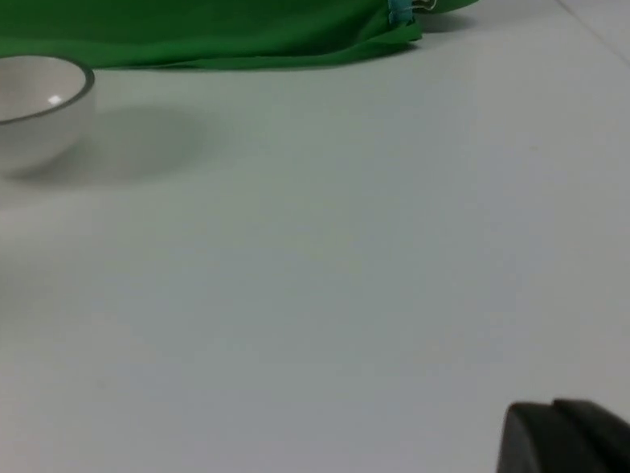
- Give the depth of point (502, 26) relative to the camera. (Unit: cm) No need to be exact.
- 70 cm
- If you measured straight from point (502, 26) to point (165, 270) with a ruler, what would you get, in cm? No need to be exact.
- 45 cm
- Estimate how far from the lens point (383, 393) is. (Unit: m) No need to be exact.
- 0.31 m
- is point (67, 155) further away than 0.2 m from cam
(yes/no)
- Yes
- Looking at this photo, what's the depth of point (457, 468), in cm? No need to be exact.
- 28 cm
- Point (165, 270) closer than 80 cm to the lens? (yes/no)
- Yes
